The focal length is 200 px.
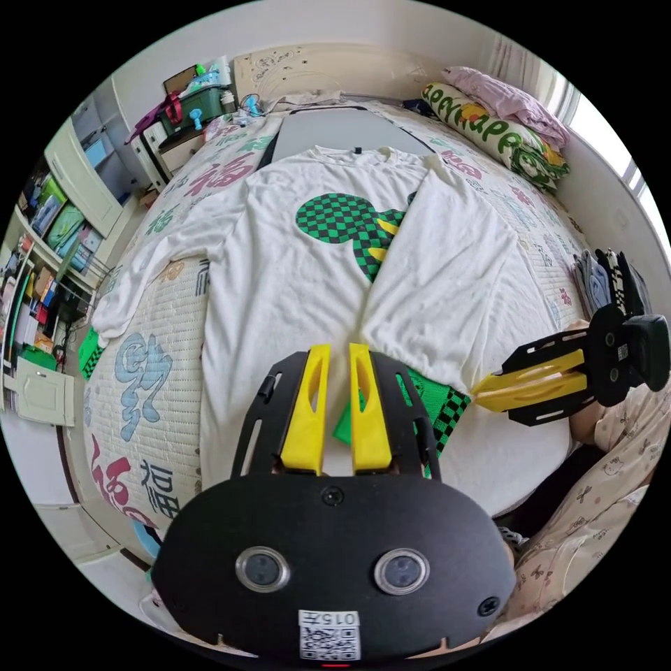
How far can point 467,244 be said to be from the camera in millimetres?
320

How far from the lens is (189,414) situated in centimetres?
25.0

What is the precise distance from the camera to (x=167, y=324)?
0.295 meters

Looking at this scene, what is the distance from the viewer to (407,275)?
289 millimetres

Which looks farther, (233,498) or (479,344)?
(479,344)

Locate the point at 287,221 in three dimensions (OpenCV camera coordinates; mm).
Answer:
(-97, -230, 327)

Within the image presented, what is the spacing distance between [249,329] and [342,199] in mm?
321

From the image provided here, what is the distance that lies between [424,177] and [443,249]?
28.7cm

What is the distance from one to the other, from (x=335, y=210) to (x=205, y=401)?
406 millimetres

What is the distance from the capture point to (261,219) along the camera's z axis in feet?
1.080

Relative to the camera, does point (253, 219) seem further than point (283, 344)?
Yes

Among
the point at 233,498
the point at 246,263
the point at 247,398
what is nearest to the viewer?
the point at 233,498

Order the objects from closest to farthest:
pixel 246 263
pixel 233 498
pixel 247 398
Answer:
pixel 233 498 < pixel 247 398 < pixel 246 263

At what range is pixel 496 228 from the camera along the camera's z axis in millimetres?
346

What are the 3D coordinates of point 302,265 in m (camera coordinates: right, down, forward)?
(-0.056, -0.123, 0.295)

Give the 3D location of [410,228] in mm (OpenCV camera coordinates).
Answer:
(133, -210, 311)

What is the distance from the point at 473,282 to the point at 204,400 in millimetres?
488

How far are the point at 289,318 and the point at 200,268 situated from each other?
0.245 m

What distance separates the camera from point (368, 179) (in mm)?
370

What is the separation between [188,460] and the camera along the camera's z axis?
0.741 ft

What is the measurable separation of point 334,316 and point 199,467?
319mm

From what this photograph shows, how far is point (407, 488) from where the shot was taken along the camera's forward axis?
0.047 m
